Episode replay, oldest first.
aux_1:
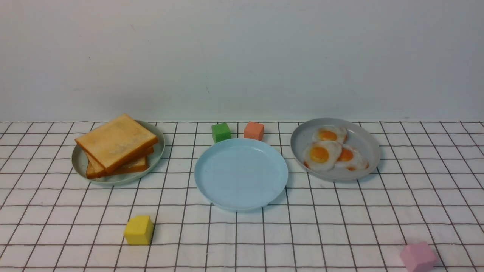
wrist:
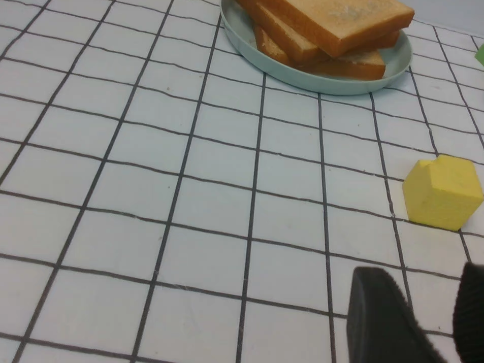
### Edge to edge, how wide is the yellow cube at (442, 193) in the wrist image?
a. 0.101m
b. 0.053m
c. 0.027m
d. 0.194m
b. 0.053m

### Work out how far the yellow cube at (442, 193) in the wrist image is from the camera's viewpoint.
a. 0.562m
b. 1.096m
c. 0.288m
c. 0.288m

